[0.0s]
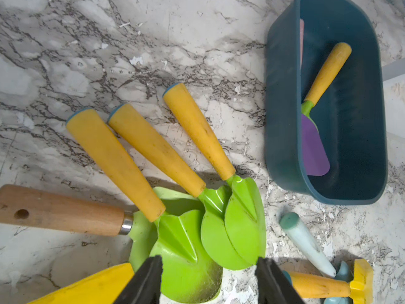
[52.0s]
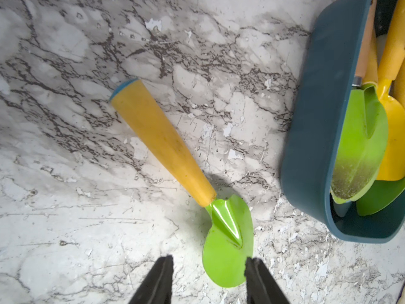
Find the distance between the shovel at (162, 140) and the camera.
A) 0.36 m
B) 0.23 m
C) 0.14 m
C
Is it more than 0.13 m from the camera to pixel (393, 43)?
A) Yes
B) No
A
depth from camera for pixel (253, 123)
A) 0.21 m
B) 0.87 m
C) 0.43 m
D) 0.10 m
A
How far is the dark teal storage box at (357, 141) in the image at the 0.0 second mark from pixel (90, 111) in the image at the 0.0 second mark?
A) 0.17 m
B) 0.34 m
B
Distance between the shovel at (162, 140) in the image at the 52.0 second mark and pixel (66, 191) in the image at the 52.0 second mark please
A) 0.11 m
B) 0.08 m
B
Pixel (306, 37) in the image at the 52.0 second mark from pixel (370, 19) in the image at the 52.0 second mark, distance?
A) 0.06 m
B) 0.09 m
A
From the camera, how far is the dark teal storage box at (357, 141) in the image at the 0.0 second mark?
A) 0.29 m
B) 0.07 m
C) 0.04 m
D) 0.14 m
A
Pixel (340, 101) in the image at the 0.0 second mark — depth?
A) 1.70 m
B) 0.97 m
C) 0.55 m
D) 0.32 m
D
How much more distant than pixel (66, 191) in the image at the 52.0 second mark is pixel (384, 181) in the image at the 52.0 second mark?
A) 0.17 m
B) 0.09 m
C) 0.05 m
B
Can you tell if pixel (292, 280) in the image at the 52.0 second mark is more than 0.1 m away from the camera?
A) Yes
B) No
A
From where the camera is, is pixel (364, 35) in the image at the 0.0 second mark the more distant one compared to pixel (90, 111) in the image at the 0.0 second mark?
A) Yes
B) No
A
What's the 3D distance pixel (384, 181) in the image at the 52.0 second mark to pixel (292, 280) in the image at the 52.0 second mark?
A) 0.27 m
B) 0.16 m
B
